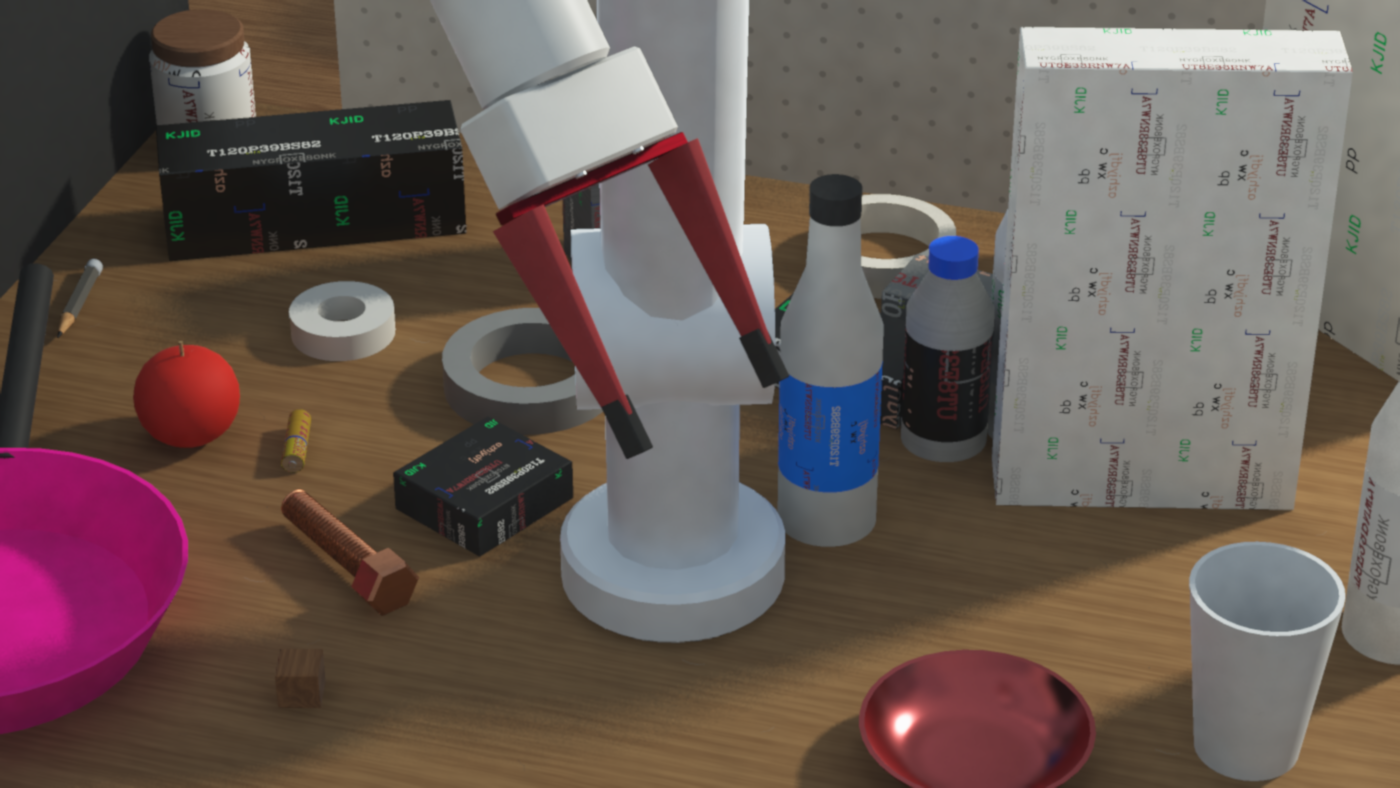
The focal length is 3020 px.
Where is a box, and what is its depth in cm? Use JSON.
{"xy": [311, 180], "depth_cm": 207.0}
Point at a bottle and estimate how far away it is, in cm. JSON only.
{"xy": [948, 356], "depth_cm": 184.2}
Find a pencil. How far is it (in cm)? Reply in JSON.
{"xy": [79, 295], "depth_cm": 202.9}
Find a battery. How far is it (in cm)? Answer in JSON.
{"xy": [296, 441], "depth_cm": 188.0}
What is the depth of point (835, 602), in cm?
176.8
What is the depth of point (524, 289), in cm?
205.5
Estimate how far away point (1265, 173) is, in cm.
171.2
